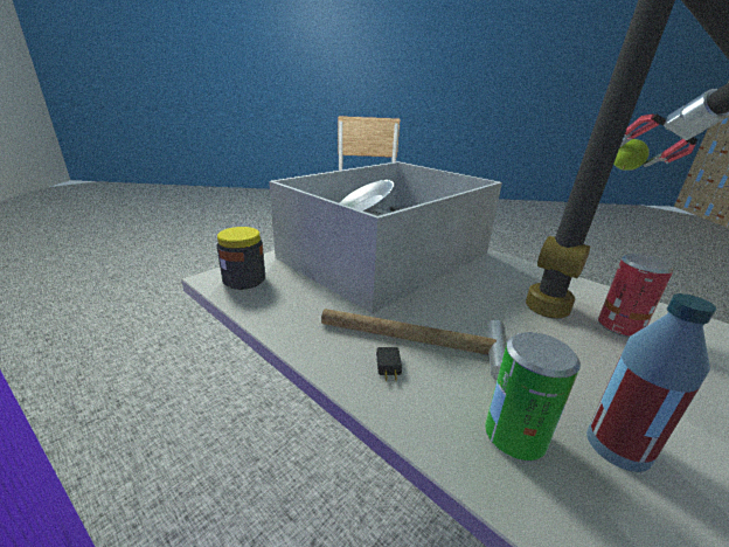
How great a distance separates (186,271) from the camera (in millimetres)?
2182

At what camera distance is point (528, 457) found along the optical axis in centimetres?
37.5

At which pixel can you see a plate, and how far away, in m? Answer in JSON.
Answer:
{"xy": [368, 196], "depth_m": 0.806}

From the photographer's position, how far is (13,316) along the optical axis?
1.71 metres

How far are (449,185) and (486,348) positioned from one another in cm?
49.2

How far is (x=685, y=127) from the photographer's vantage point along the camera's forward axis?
0.71 metres

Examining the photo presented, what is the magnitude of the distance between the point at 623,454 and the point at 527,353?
0.15m

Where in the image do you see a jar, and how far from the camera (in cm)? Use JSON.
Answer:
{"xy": [241, 257], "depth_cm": 64.2}

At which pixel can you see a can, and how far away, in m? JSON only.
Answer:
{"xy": [530, 394], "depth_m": 0.342}

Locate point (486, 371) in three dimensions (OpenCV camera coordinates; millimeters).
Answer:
(167, 135, 504)

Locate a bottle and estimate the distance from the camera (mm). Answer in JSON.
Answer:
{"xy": [652, 386], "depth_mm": 335}

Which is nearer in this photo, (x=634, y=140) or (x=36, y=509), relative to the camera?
(x=36, y=509)

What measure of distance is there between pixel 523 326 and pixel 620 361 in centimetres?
24.0

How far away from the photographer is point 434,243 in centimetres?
68.7

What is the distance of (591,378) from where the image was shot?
0.50m

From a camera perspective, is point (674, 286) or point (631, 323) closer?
point (631, 323)

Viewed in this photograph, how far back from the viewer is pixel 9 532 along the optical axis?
0.26 meters

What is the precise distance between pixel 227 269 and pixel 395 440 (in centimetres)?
42.6

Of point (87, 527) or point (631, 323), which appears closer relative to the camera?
point (631, 323)

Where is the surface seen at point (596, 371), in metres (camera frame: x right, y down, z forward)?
(0.324, 0.137, 0.514)

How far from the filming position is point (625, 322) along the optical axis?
1.900 feet
